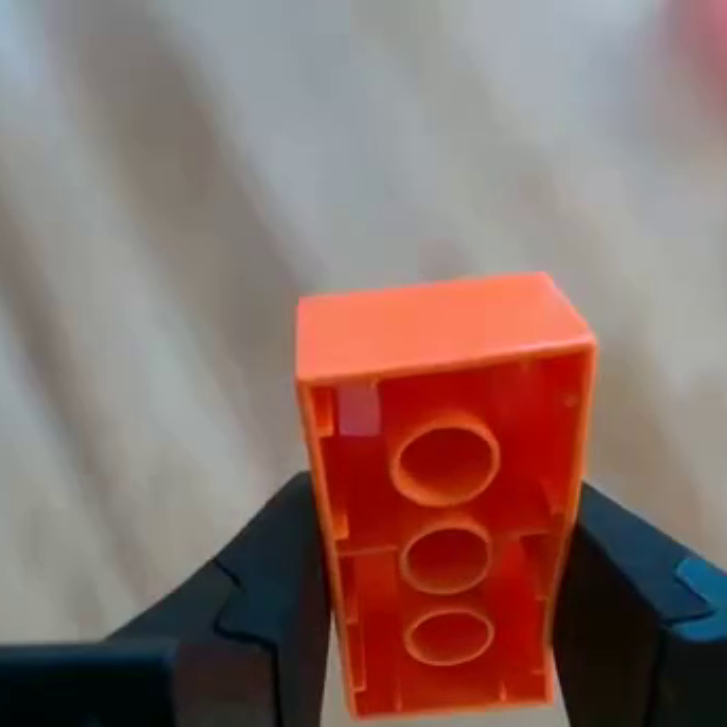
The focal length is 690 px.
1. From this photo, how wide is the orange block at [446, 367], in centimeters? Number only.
3.0
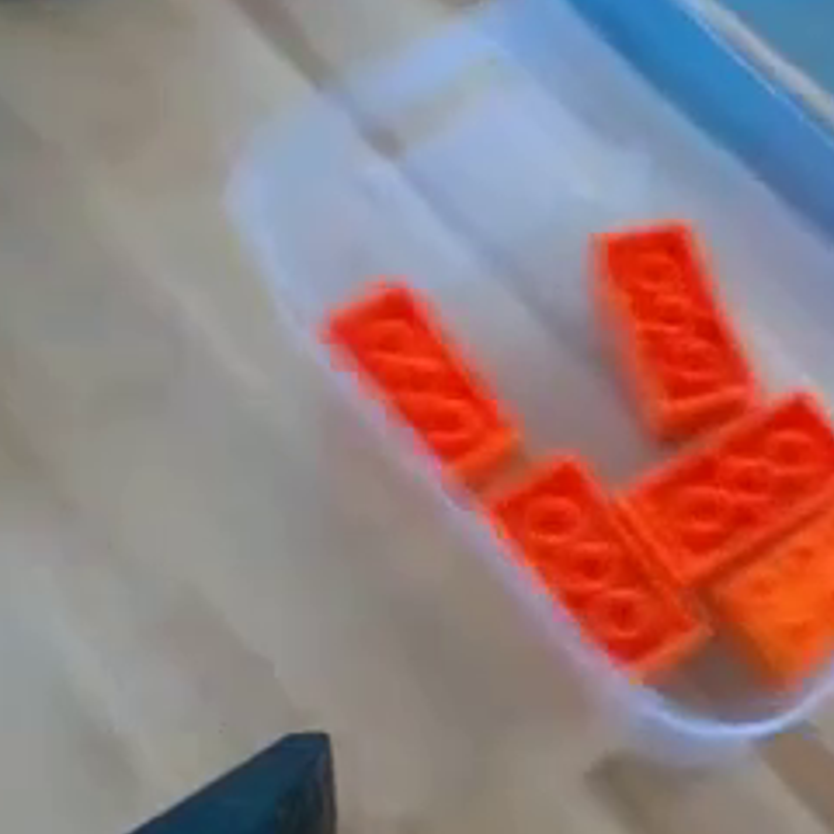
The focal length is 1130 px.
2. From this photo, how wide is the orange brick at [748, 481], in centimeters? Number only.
3.5
